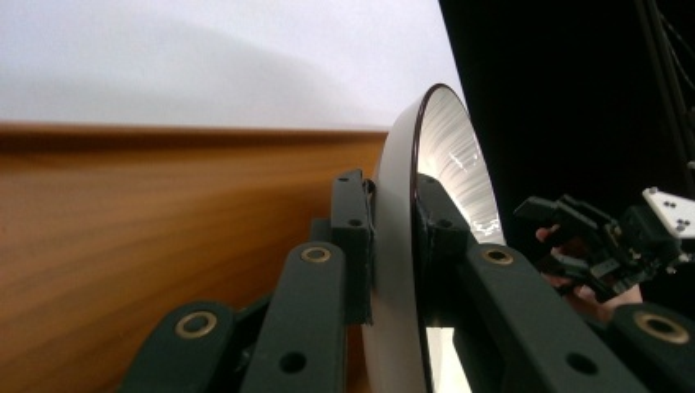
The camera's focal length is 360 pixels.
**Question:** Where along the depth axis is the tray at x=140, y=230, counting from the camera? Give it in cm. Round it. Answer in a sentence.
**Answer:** The tray at x=140, y=230 lies at roughly 11 centimeters from the camera.

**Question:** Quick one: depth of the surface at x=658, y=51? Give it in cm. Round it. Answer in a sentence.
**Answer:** Relative to the camera, the surface at x=658, y=51 sits at a depth of 96 centimeters.

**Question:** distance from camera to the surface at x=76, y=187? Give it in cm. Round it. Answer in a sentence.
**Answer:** The estimated depth of the surface at x=76, y=187 from the camera is 10 centimeters.

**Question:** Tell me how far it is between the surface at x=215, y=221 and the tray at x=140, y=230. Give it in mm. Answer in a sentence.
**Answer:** In the real scene, the surface at x=215, y=221 and the tray at x=140, y=230 are separated by 29 millimeters, point to point.

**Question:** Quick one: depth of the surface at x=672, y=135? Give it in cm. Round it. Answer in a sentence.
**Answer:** The distance between the lens and the surface at x=672, y=135 is 94 centimeters.

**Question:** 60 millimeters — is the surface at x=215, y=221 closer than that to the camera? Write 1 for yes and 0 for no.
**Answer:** 0

